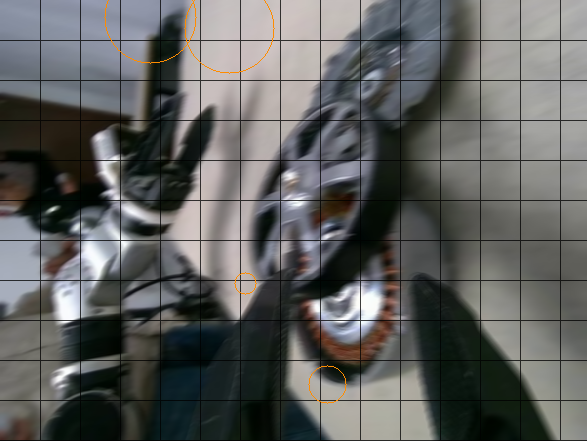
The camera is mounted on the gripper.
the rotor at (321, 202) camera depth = 13.7 centimetres
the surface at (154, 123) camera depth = 33.3 centimetres
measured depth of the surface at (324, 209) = 13.5 centimetres
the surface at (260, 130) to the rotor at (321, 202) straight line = 21.1 centimetres
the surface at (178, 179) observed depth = 32.7 centimetres
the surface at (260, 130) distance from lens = 33.1 centimetres
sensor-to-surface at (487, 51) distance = 12.4 centimetres
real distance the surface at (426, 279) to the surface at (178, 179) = 27.5 centimetres
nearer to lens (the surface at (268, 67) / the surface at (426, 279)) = the surface at (426, 279)
